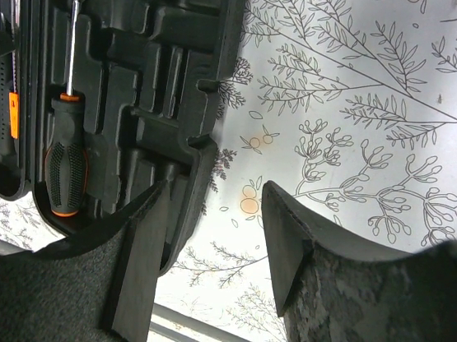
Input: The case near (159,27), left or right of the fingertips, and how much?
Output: Left: 35 millimeters.
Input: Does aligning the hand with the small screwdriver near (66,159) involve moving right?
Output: No.
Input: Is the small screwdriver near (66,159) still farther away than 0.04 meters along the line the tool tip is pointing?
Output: Yes.
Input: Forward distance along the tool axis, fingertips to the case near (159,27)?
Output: 105 millimeters.
